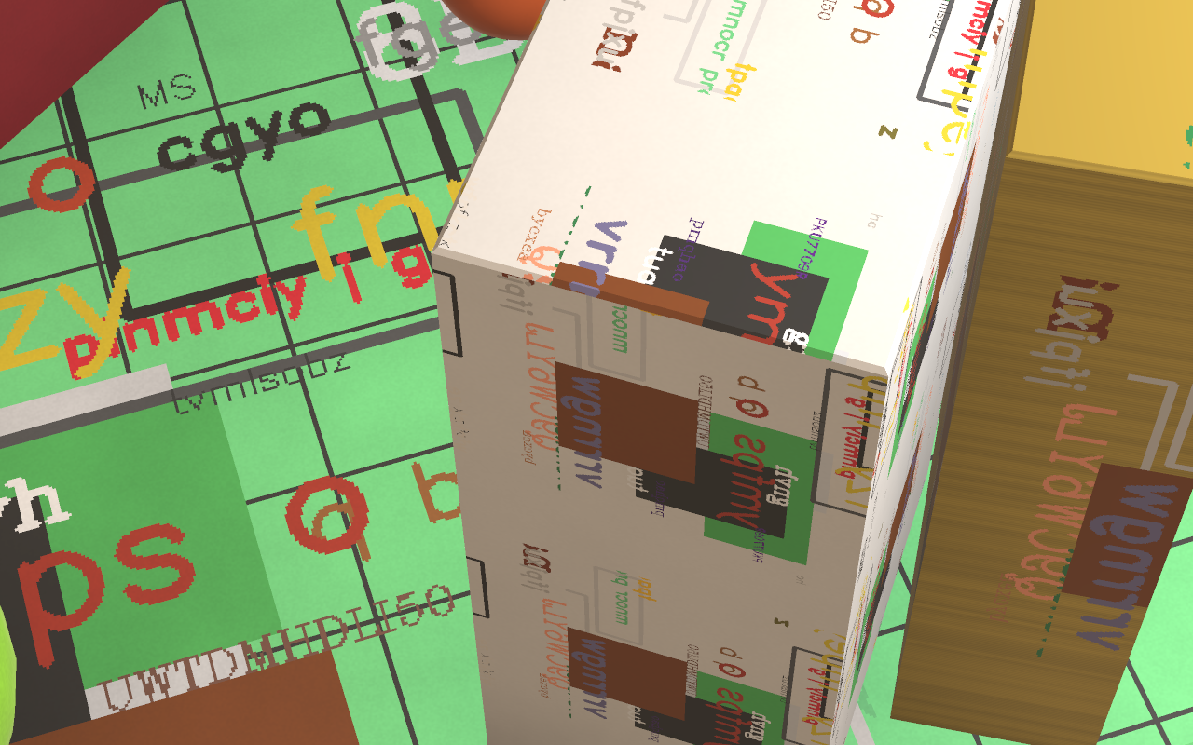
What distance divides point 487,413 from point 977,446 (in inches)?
3.20

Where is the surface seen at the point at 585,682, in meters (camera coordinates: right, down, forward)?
(-0.002, 0.056, 0.451)

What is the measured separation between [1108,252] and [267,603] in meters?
0.219

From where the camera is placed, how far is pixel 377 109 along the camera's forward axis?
0.580m

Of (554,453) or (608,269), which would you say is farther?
(554,453)

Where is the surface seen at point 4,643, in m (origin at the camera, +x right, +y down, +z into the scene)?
(-0.109, 0.050, 0.458)

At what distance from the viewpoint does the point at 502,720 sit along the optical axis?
478 millimetres

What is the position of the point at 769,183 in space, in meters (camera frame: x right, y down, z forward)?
(0.025, -0.027, 0.356)

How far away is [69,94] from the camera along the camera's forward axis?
0.583 meters

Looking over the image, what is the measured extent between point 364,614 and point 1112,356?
189mm

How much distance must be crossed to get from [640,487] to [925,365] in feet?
0.195

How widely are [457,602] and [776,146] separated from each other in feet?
0.586

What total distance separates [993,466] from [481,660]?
0.349ft

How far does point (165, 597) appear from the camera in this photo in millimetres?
511

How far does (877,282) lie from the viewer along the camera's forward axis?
0.346 metres

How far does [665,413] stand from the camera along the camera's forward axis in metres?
0.366

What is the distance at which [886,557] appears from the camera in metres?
0.458

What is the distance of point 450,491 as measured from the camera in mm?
524

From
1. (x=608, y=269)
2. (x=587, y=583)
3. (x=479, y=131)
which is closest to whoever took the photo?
(x=608, y=269)

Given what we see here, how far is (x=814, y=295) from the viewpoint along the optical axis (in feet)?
1.133

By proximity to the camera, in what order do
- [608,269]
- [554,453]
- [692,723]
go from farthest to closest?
[692,723] → [554,453] → [608,269]
